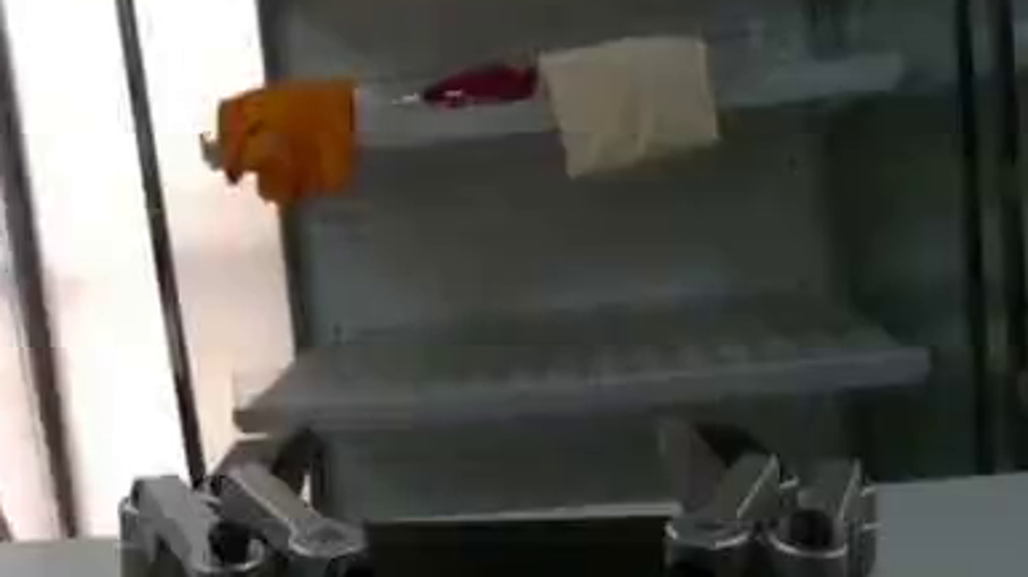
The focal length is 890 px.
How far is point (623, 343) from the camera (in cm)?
128.9
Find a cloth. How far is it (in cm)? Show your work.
Location: (628, 89)
Endpoints: (557, 116), (712, 87)
Span in pixels = sqrt((712 - 557)**2 + (116 - 87)**2) = 158 px
Physical span ~ 19.3 cm
Distance from the camera = focal length * physical span / span in pixels = 890 * 19.3 / 158 = 108.7 cm
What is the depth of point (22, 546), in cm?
66.6
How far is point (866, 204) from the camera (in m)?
1.291
